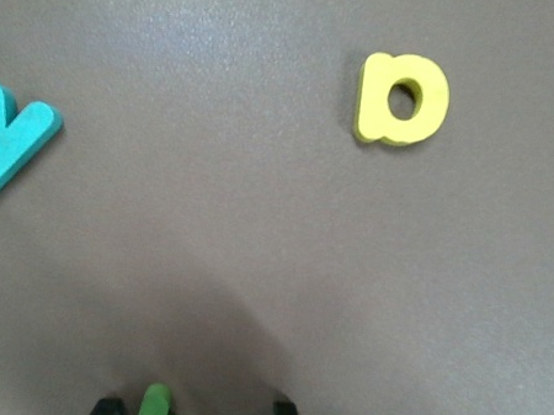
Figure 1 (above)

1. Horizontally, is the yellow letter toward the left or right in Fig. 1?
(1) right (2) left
(1) right
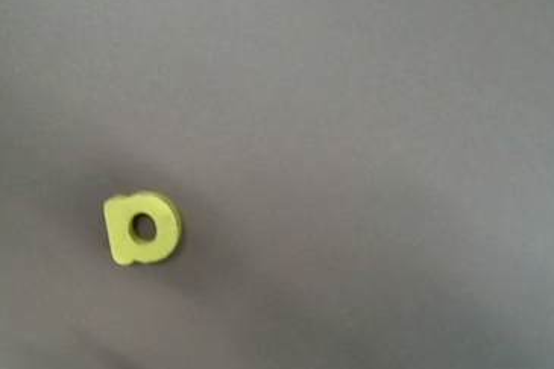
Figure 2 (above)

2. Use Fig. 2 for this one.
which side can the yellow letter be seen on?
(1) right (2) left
(2) left
